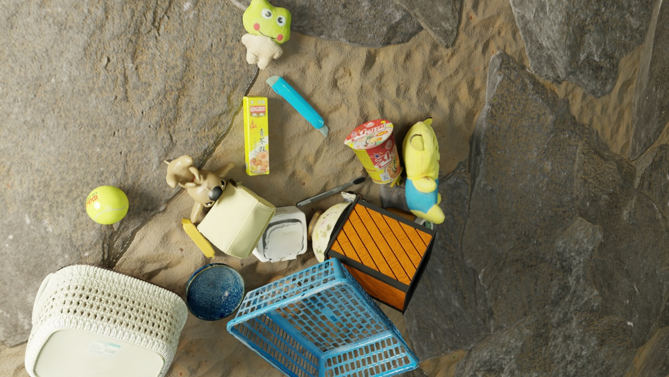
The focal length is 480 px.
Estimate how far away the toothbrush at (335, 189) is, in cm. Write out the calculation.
Opposite edges: (296, 206), (366, 177)
Real size parallel to the image plane: about 16.1 cm
Apparent size = sqrt((366 - 296)^2 + (206 - 177)^2) = 76 px
Depth = focal length * real size / apparent size = 480 * 16.1 / 76 = 101.7 cm
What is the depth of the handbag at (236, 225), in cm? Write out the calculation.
Opposite edges: (254, 193), (218, 249)
Real size parallel to the image plane: about 12.4 cm
Apparent size = sqrt((254 - 218)^2 + (249 - 193)^2) = 67 px
Depth = focal length * real size / apparent size = 480 * 12.4 / 67 = 88.8 cm
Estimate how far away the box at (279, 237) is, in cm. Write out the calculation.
Opposite edges: (280, 207), (280, 261)
Real size parallel to the image plane: about 10.8 cm
Apparent size = 261 - 207 = 54 px
Depth = focal length * real size / apparent size = 480 * 10.8 / 54 = 96.0 cm
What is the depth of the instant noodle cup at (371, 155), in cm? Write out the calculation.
Opposite edges: (358, 126), (398, 179)
Real size parallel to the image plane: about 14.0 cm
Apparent size = sqrt((398 - 358)^2 + (179 - 126)^2) = 66 px
Depth = focal length * real size / apparent size = 480 * 14.0 / 66 = 101.8 cm
